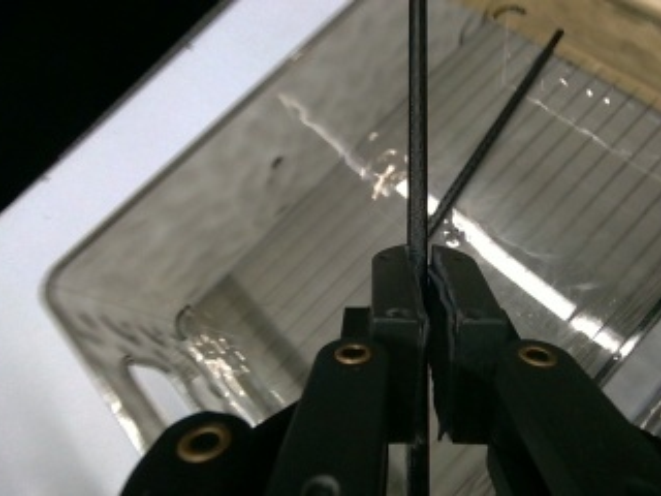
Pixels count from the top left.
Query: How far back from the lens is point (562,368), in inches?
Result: From the lens, point (562,368) is about 2.5 inches away.
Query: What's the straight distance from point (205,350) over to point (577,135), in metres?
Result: The actual distance between point (205,350) and point (577,135) is close to 0.212 metres.
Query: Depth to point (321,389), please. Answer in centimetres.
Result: Looking through the camera, point (321,389) is about 6.2 centimetres away.
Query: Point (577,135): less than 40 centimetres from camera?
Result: Yes
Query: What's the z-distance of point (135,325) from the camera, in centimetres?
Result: The z-distance from the camera to point (135,325) is 19.9 centimetres.
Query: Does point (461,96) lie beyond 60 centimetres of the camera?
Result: No
